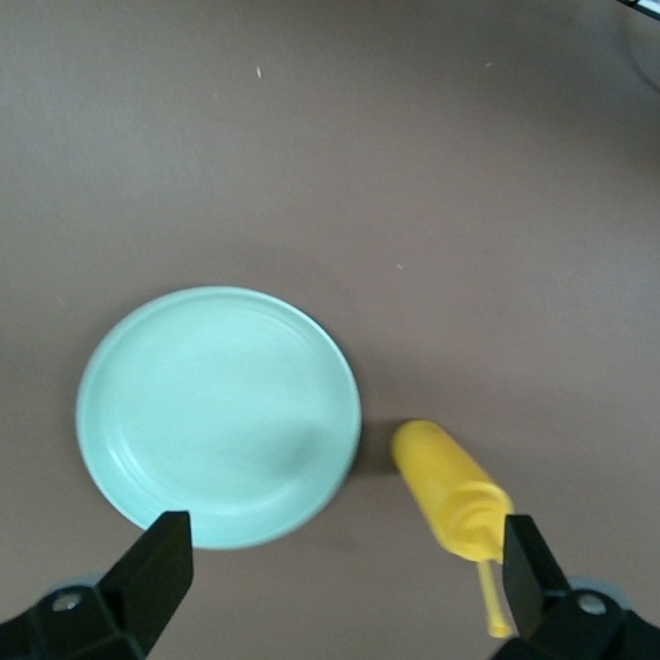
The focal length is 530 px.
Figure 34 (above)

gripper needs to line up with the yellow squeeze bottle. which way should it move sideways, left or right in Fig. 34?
right
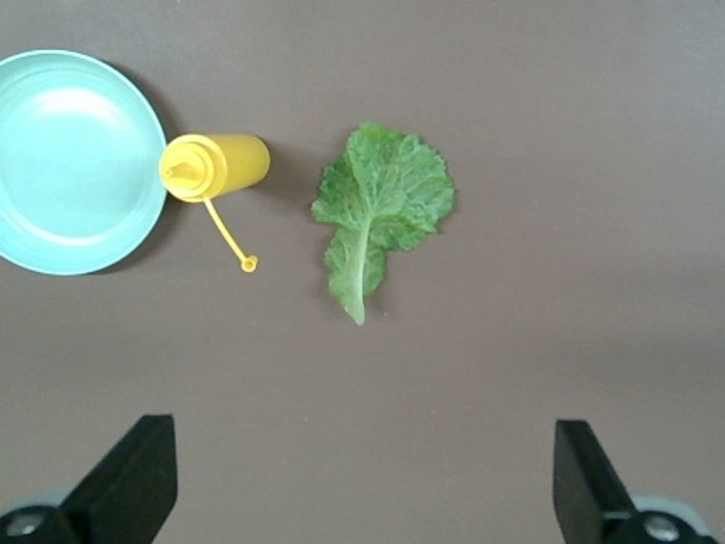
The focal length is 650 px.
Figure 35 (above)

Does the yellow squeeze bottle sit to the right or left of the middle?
left
